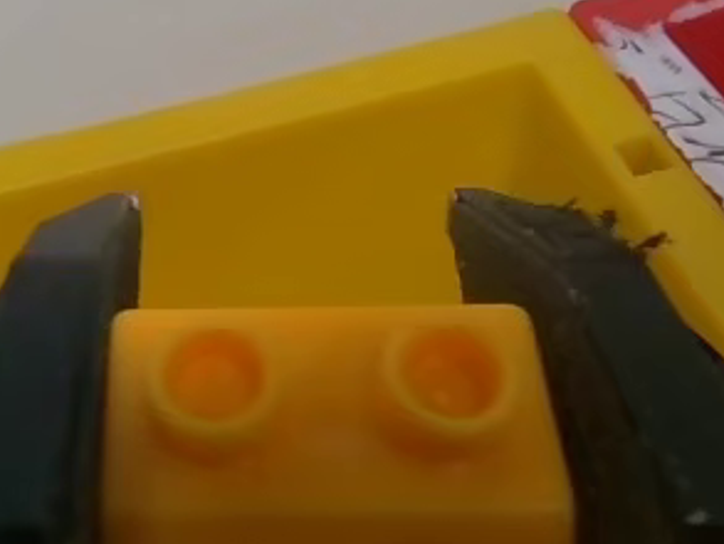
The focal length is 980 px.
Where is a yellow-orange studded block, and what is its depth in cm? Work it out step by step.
Position in the image: (342, 505)
Edges: (107, 514), (574, 514)
Apparent size = 574 - 107 = 467 px
Real size ~ 3.2 cm
Depth = focal length * real size / apparent size = 980 * 3.2 / 467 = 6.7 cm
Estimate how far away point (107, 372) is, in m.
0.07
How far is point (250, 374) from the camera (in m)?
0.07
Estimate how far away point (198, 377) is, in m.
0.07
